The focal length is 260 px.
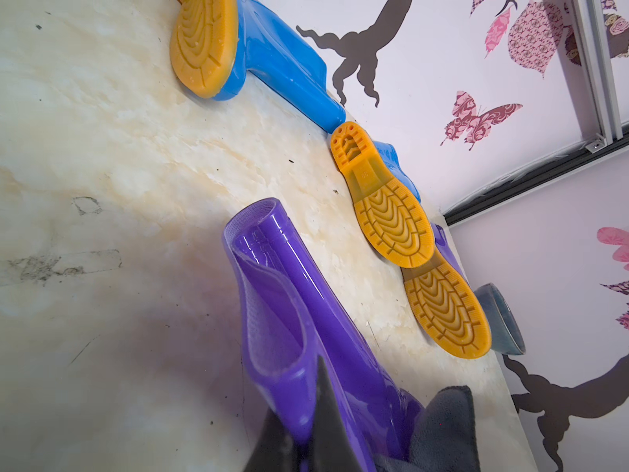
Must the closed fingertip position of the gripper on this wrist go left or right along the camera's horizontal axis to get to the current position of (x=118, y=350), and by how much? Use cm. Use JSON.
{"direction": "left", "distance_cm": 9.9}

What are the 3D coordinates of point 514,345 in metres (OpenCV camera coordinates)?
(0.391, 0.201, 0.557)

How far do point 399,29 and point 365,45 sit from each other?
2.72 inches

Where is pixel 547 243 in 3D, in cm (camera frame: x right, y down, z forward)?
(61.8, 1.7, 75.1)

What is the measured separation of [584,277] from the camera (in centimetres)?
67.4

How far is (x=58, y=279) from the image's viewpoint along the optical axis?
12.9 centimetres

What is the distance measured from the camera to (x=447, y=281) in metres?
0.400

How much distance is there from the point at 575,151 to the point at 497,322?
0.560 m

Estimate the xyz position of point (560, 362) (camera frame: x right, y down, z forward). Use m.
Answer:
(0.554, 0.269, 0.647)

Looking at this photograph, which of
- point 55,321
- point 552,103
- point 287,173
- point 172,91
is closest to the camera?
point 55,321

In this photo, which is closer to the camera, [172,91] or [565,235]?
[172,91]

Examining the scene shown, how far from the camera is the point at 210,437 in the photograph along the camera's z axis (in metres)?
0.154

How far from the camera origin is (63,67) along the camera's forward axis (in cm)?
17.1

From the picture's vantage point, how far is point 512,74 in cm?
63.2

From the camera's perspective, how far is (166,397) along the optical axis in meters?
0.145

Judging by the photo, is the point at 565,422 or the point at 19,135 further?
the point at 565,422

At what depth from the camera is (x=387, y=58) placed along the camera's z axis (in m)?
0.586

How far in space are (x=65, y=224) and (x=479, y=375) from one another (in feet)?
2.075

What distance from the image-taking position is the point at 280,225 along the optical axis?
0.158 m

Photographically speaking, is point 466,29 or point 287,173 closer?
point 287,173

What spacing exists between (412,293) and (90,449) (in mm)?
406

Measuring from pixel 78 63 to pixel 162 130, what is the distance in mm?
68

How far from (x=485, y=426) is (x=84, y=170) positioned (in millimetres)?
592

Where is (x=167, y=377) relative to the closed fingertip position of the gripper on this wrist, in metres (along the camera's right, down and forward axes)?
(-0.079, 0.029, 0.053)

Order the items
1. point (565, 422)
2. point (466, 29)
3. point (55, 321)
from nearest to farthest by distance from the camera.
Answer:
point (55, 321) < point (466, 29) < point (565, 422)

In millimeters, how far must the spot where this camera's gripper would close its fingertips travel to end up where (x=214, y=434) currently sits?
102

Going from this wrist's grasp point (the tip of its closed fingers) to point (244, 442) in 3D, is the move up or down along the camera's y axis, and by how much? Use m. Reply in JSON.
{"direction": "down", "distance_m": 0.074}
